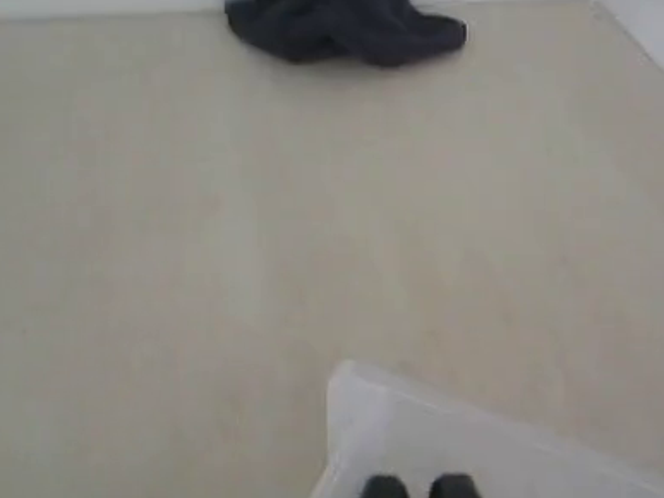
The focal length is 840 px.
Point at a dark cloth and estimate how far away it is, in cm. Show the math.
Pixel: (340, 9)
Edge pixels: (227, 2), (466, 26)
Apparent span = sqrt((466 - 227)^2 + (26 - 2)^2) = 240 px
Real span: about 22.5 cm
Depth = focal length * real span / apparent span = 840 * 22.5 / 240 = 78.8 cm
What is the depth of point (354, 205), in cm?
60.6
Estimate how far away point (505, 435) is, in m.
0.381
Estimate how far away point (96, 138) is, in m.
0.629
